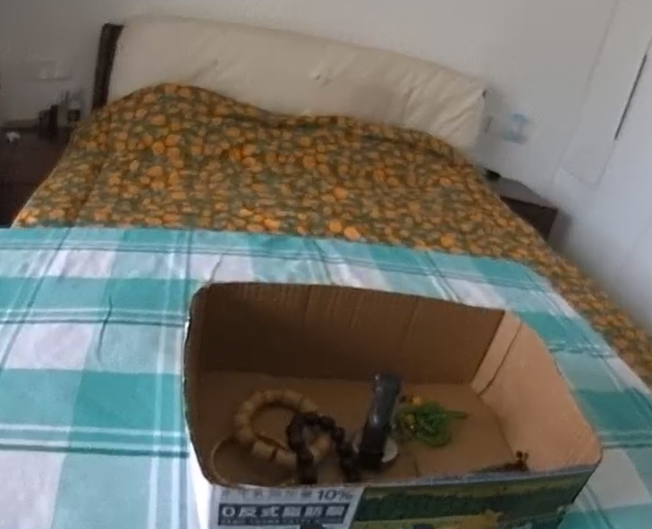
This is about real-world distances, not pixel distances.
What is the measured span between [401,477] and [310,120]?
2.011 m

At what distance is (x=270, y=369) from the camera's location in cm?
48.5

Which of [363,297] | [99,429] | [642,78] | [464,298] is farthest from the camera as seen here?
[642,78]

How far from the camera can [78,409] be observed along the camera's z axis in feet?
1.331

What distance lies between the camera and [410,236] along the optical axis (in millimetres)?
1733

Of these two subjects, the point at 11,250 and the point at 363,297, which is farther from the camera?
the point at 11,250

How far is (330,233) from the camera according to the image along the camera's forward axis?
5.278ft

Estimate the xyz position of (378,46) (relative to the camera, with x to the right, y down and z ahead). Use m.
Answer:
(0.225, -1.039, 2.451)

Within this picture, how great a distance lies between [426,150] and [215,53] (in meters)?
0.990

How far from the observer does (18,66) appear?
2113 millimetres

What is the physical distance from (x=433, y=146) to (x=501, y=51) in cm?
70.8

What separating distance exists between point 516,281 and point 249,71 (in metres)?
1.730

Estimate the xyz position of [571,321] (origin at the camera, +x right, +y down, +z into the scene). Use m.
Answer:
(0.354, 0.070, 0.746)

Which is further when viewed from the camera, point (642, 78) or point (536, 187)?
point (536, 187)

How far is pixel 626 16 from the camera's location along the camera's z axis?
7.995ft

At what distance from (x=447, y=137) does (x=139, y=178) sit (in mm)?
1439

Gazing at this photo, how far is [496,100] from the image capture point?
8.839ft

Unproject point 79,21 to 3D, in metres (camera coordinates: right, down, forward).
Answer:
(-1.064, -1.123, 2.099)

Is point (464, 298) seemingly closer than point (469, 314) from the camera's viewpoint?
No

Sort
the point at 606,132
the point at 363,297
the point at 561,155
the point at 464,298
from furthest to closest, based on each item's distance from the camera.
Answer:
the point at 561,155 → the point at 606,132 → the point at 464,298 → the point at 363,297

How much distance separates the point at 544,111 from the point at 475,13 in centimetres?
67.3

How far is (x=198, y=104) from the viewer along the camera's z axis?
6.771 feet

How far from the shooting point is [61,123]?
2.283m
